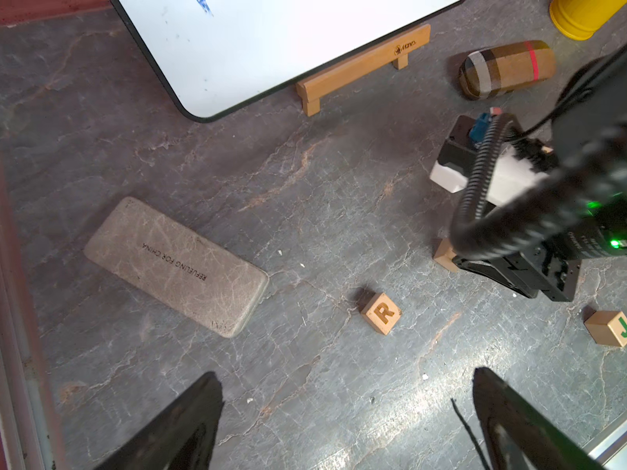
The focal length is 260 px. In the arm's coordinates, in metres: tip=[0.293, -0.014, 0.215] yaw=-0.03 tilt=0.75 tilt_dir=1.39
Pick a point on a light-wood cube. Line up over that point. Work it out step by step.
Light-wood cube: at (609, 327)
Going straight down, the gripper lands at: (321, 334)
Offset right in the image ~ 0.348 m
Offset up in the image ~ 0.006 m
Image right, in the arm's axes = (cos(yaw), sin(yaw)) = (cos(-0.03), sin(-0.03)) = (1.000, -0.030)
Image up, in the arm's axes = (-sin(yaw), cos(yaw)) = (0.030, 1.000)
Move = offset right * image right + offset up * image up = 0.348 * (1.000, -0.030) + 0.006 * (0.030, 1.000) = (0.348, -0.004) m
New position = tip + move = (0.293, -0.014) + (0.348, -0.004) = (0.641, -0.018) m
Distance to move = sqrt(0.348**2 + (-0.004)**2) = 0.348 m
Lined up before the move (within 0.02 m)? 0.348 >= 0.02, so no
